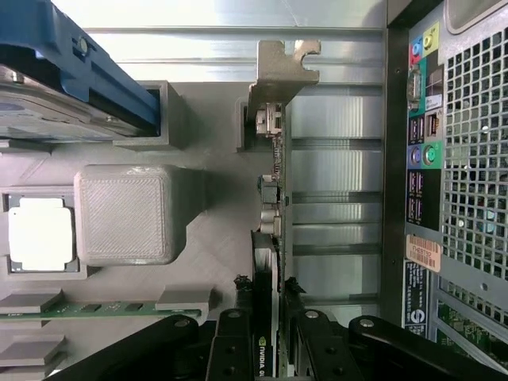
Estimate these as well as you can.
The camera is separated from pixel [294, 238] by 9.3 inches.
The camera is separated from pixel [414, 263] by 8.7 inches.
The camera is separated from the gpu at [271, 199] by 5.8 inches.
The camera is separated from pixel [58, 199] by 8.3 inches.
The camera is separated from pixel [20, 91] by 3.6 inches.
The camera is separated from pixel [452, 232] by 6.8 inches.
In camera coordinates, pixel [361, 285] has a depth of 9.4 inches.
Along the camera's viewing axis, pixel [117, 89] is 5.1 inches out.
